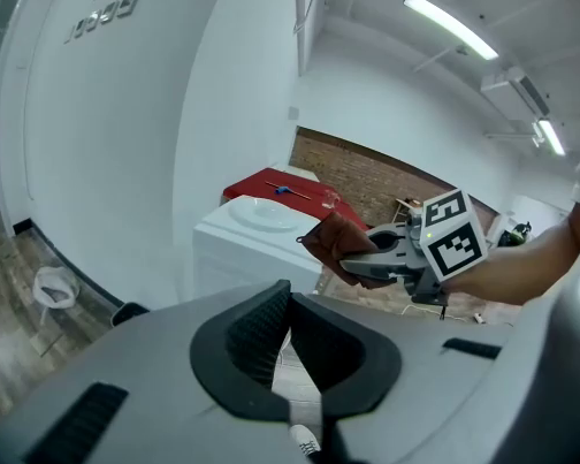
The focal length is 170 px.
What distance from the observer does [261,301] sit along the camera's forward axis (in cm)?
8.7

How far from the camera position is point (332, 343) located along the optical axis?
0.076m

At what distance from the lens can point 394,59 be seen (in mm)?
1680

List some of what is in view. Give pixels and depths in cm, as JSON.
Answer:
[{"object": "plain white wall", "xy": [151, 126], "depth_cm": 34.1}]

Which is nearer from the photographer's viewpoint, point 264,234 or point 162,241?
point 264,234

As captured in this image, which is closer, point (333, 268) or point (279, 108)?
point (333, 268)

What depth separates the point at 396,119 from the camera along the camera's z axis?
6.963ft

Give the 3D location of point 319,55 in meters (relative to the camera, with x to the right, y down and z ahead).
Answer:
(0.455, -2.590, 1.790)

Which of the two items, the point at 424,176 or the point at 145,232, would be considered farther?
the point at 424,176

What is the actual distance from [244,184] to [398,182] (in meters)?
2.793

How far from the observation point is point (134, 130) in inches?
13.59

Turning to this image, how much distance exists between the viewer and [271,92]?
3.238 feet

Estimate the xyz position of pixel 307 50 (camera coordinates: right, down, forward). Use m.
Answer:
(0.231, -2.205, 1.442)

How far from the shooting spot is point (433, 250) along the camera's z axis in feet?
0.513

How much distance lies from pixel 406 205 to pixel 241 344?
3336 millimetres

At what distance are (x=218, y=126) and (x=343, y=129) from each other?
2373 mm

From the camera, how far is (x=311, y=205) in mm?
1006

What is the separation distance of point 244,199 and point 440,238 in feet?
1.456
